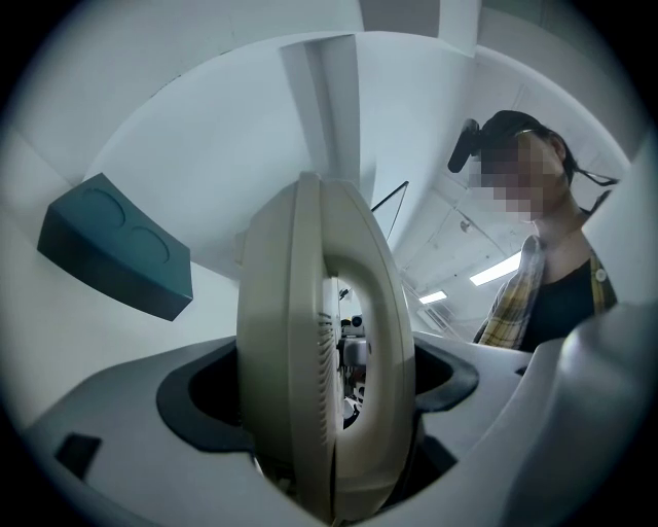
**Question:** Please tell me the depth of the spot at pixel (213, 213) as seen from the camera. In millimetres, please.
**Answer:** about 483 millimetres

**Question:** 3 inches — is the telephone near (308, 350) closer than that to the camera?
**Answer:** yep

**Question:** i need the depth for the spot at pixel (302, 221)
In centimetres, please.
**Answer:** about 7.4 centimetres

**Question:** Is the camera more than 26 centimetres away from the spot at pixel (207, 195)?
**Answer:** yep

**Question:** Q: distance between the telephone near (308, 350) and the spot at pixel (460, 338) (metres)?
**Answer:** about 4.882 metres

